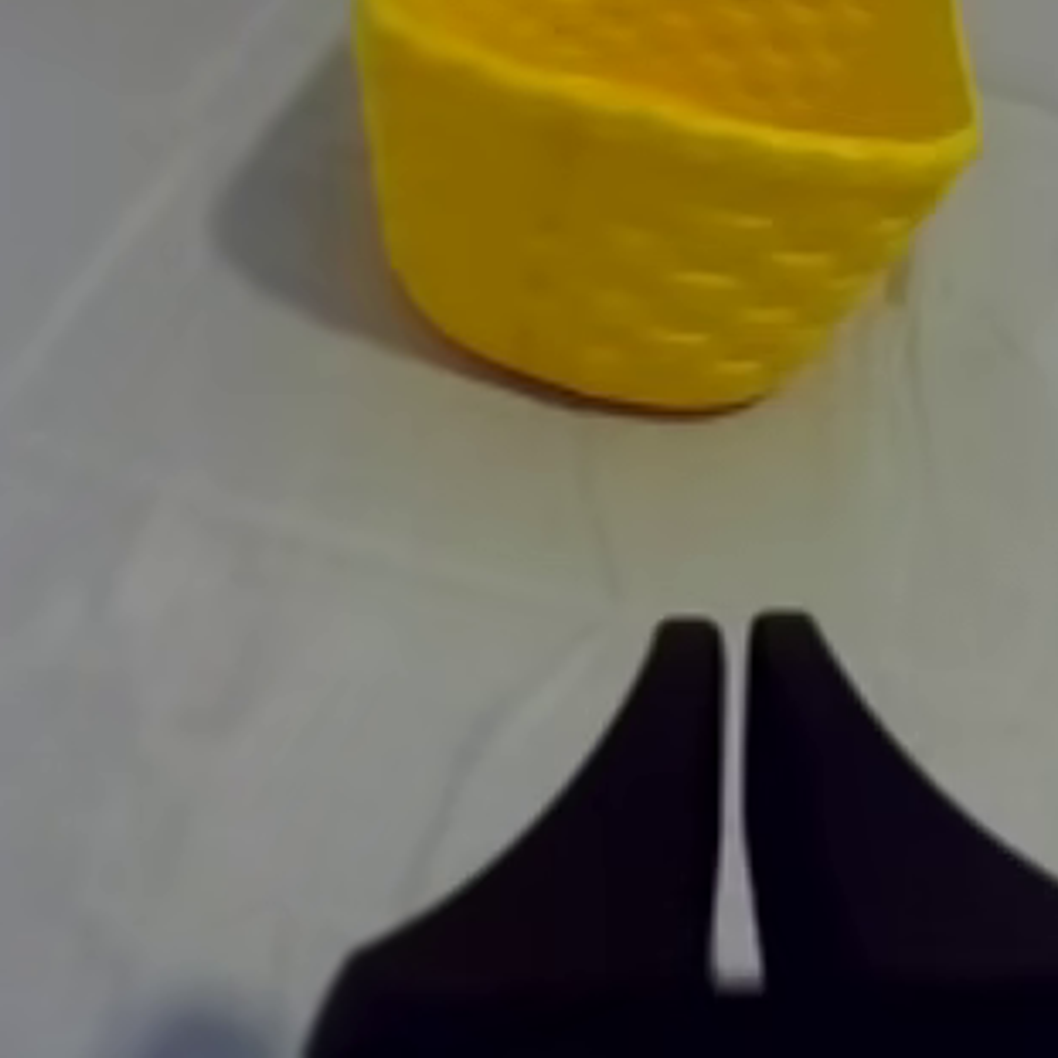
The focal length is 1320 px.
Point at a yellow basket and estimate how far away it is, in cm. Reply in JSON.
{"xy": [586, 100], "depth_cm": 34.8}
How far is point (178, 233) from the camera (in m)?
0.469
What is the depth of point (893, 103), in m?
0.475
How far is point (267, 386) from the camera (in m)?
0.419
